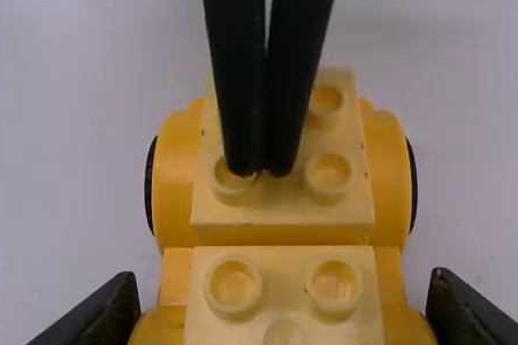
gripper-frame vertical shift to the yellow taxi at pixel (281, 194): 1.1 inches up
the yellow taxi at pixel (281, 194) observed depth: 3.2 inches
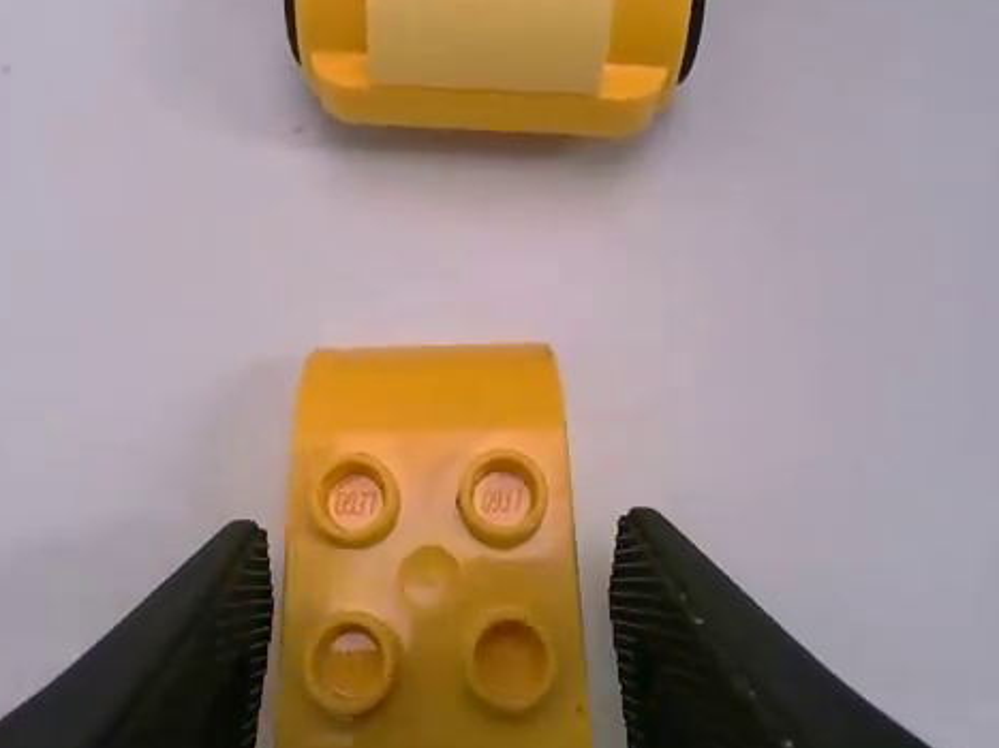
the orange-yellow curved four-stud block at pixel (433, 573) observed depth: 3.4 inches
